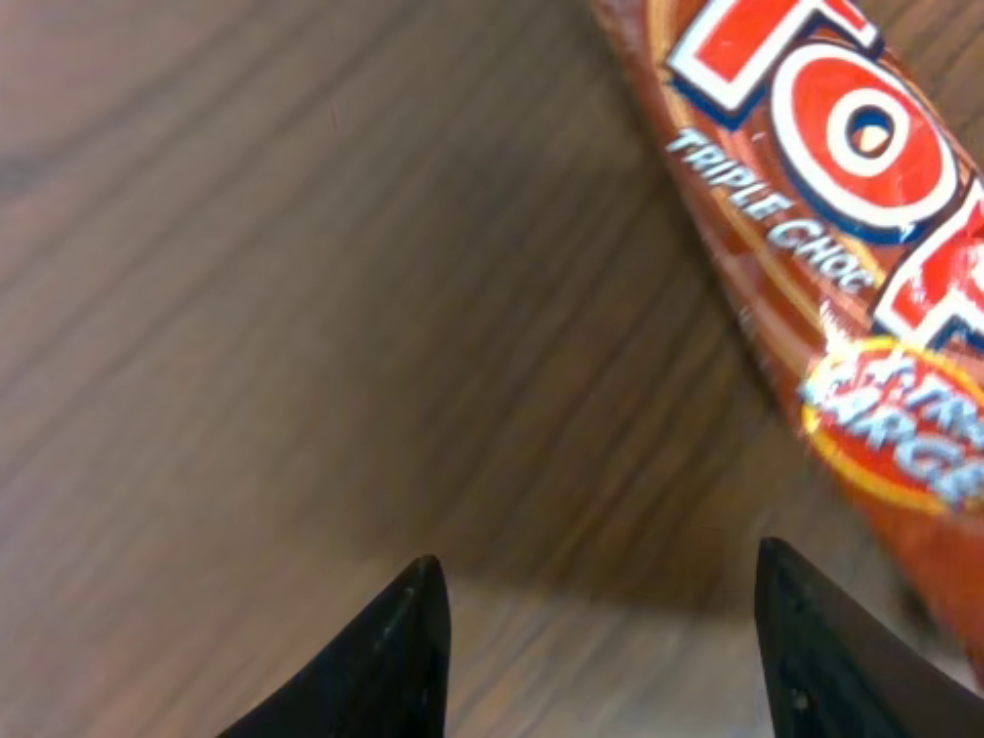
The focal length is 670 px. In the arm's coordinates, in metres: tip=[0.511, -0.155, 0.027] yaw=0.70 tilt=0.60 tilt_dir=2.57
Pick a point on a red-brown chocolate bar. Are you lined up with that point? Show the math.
Red-brown chocolate bar: pixel (980, 408)
Where the gripper would land if it went straight down: (623, 568)
Error right in the picture ~ 0.057 m
Error up in the picture ~ 0.029 m
Picture right, in the arm's axes = (cos(yaw), sin(yaw)) = (cos(0.70), sin(0.70)) = (0.765, 0.644)
Picture up, in the arm's axes = (-sin(yaw), cos(yaw)) = (-0.644, 0.765)
Move = error right * picture right + error up * picture up = 0.057 * (0.765, 0.644) + 0.029 * (-0.644, 0.765) = (0.025, 0.059) m
Target = tip + move = (0.511, -0.155) + (0.025, 0.059) = (0.536, -0.096) m
Length of the move = sqrt(0.025**2 + 0.059**2) = 0.064 m
Lined up (within 0.02 m)? 0.064 >= 0.02, so no
